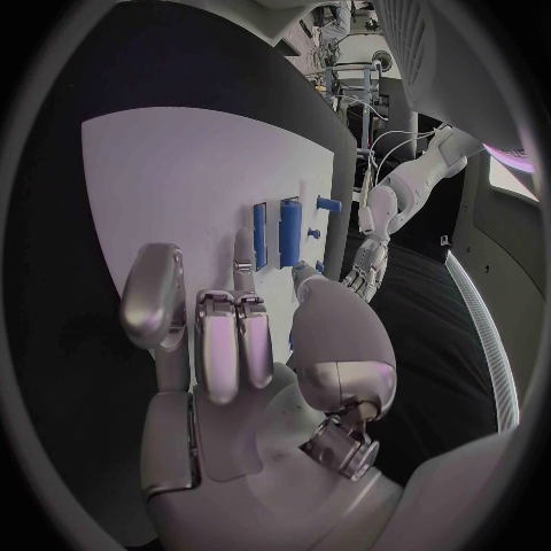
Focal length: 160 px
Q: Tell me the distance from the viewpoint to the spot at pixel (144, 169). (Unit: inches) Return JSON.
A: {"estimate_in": 2.5}
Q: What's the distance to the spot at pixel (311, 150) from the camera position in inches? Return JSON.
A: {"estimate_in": 8.3}
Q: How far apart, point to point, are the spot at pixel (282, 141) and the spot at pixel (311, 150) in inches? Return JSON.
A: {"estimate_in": 3.2}
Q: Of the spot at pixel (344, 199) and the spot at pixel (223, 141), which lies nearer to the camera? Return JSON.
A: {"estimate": "spot at pixel (223, 141)"}
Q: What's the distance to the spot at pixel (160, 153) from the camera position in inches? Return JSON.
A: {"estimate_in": 2.7}
